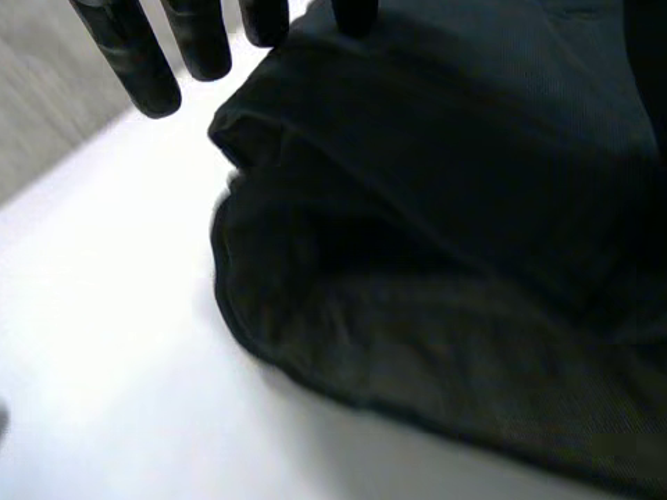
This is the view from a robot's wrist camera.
Depth-wise, the surface at 164,193 exceeds the surface at 136,278 by 0.067 m.
The surface at 225,400 and the surface at 196,88 differ in depth, and the closer of them is the surface at 225,400.
When the surface at 111,215 and the surface at 29,0 are compared by camera distance, the farther is the surface at 29,0.
The surface at 157,342 appears at a camera distance of 0.219 m.
